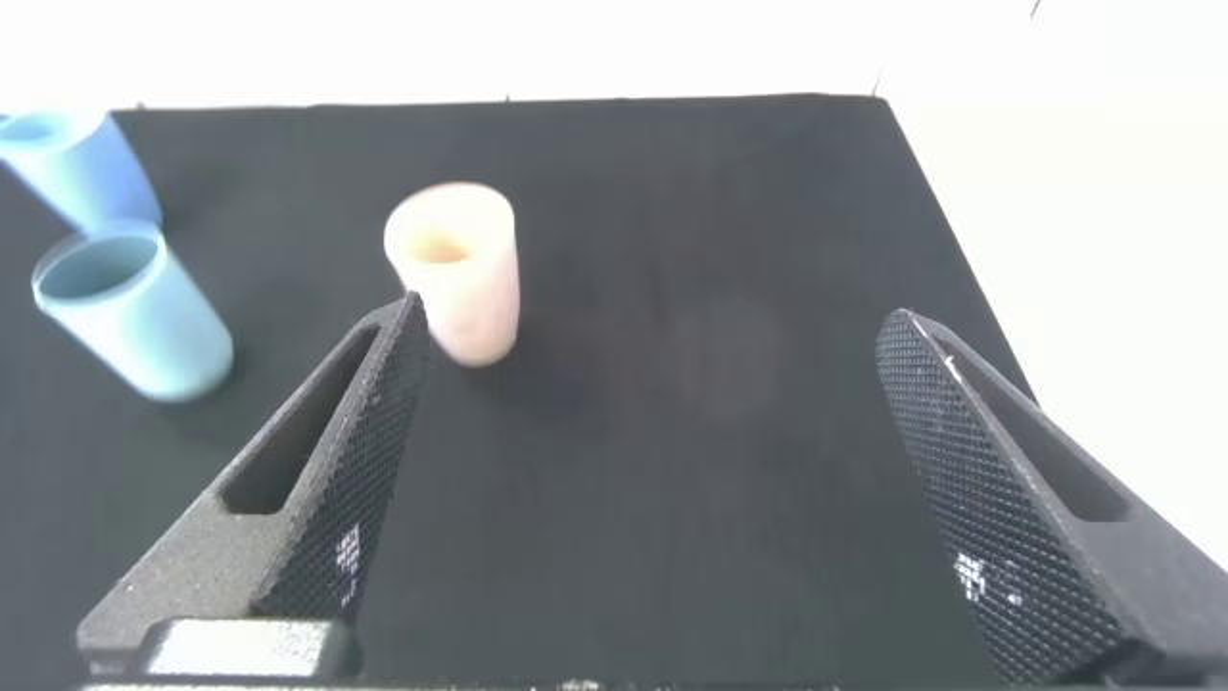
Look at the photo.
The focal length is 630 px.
From one end to the other, the cream cup at (457,269) is roughly 11.5 centimeters.
The real-world width of the cream cup at (457,269) is close to 7.6 centimeters.
The blue cup at (81,164) and the mint cup at (131,306) differ in depth, and the closer of them is the mint cup.
By my estimate, the cream cup at (457,269) is 36.5 centimeters from the camera.
The estimated distance from the cream cup at (457,269) to the blue cup at (81,164) is 35.3 centimeters.
